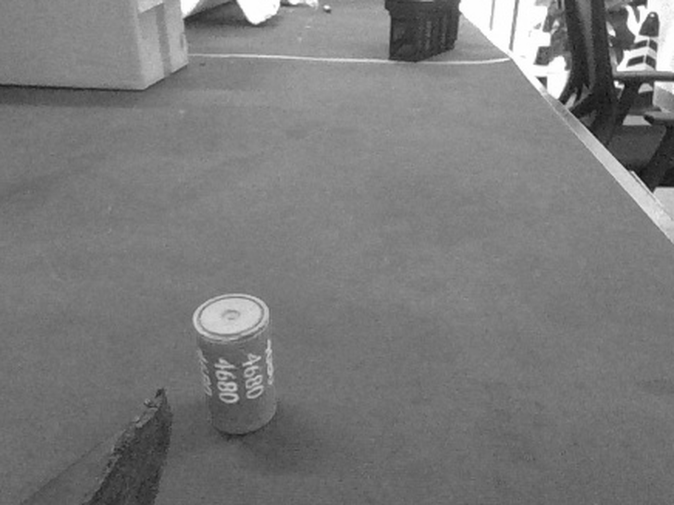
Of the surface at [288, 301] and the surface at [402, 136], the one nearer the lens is the surface at [288, 301].
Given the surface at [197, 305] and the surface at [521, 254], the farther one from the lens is the surface at [521, 254].
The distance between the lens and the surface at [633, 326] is 0.52 meters.
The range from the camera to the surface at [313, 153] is 0.90 meters.
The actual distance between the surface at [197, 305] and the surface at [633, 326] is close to 0.37 meters.
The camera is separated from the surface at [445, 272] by 0.60 meters.
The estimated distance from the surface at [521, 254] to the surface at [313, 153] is 0.37 meters.
